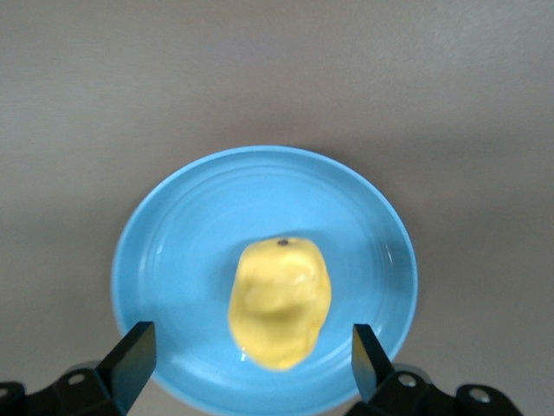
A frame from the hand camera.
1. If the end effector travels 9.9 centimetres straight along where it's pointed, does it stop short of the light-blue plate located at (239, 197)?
no
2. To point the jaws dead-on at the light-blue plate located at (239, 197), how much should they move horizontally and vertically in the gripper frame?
left: 1.5 centimetres and up: 6.1 centimetres
